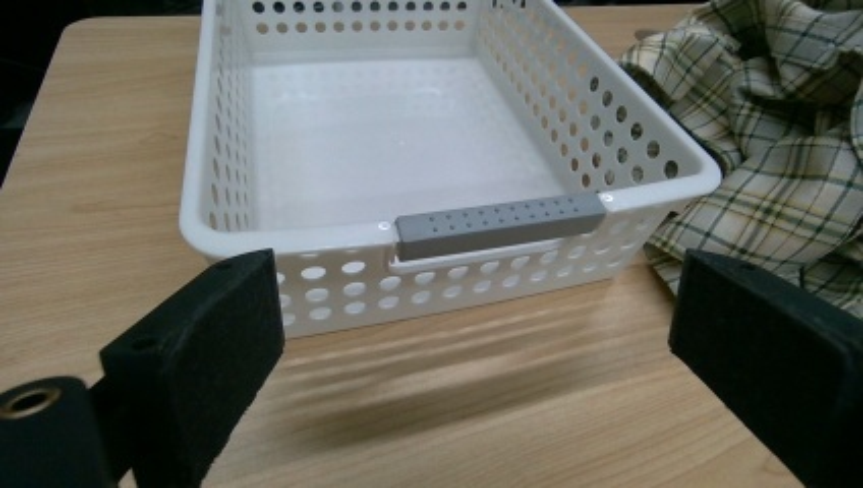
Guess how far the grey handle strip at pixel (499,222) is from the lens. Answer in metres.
0.153 m
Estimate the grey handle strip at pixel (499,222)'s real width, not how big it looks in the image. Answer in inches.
0.6 in
